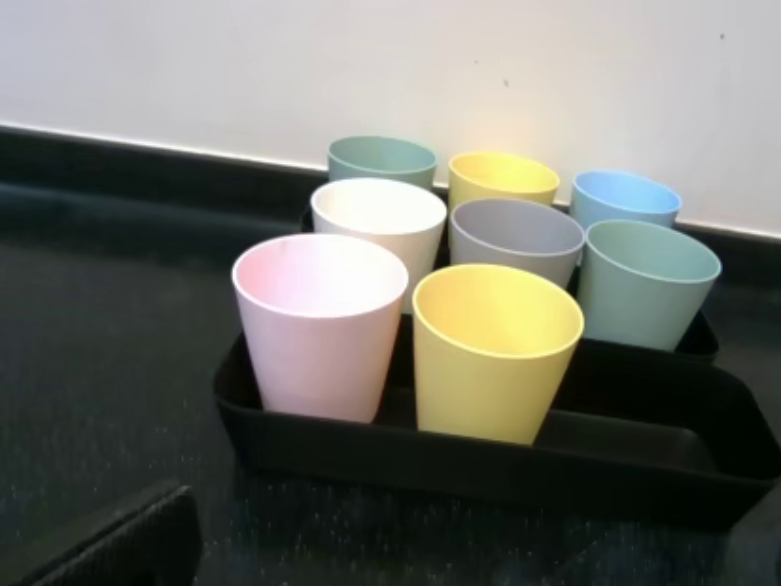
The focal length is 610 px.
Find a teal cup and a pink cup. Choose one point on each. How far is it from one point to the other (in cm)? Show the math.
Teal cup: pixel (364, 150), depth: about 46.1 cm
Pink cup: pixel (322, 282), depth: about 31.5 cm
Gap across the image: about 11.4 cm
Depth gap = 46.1 - 31.5 = 14.6 cm
Total distance = sqrt(gap across the image^2 + depth gap^2) = sqrt(11.4^2 + 14.6^2) = 18.5 cm
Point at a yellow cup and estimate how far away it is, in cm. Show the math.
Pixel: (498, 320)
Edge pixels: (480, 438), (504, 267)
Apparent size = sqrt((504 - 480)^2 + (438 - 267)^2) = 173 px
Actual size: about 8.8 cm
Depth = focal length * actual size / apparent size = 610 * 8.8 / 173 = 31.0 cm
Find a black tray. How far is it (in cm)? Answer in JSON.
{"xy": [674, 441], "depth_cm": 35.3}
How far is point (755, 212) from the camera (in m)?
0.508
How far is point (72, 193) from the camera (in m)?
0.522
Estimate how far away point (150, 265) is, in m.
0.442
